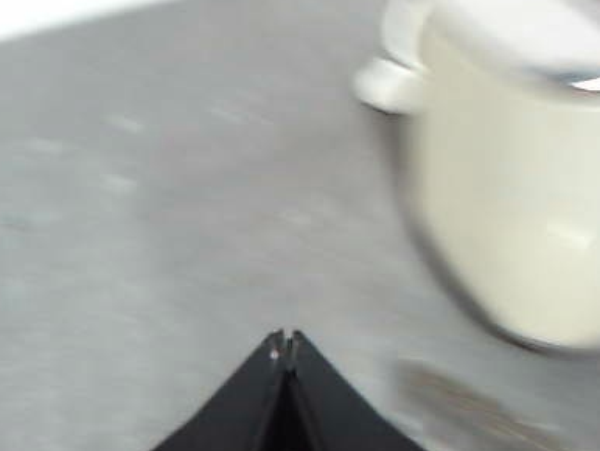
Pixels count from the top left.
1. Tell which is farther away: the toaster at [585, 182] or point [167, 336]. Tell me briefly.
For the toaster at [585, 182] versus point [167, 336], the deeper object is point [167, 336].
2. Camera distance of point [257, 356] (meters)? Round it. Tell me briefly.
From the lens, point [257, 356] is about 0.12 meters away.
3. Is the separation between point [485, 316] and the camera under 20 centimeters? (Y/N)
N.
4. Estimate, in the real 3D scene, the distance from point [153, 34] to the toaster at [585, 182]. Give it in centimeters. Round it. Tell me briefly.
Straight-line distance, point [153, 34] to the toaster at [585, 182]: 47 centimeters.
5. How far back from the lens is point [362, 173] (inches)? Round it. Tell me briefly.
Point [362, 173] sits 19 inches from the camera.
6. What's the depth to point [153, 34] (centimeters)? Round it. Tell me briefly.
The camera sees point [153, 34] at a depth of 64 centimeters.
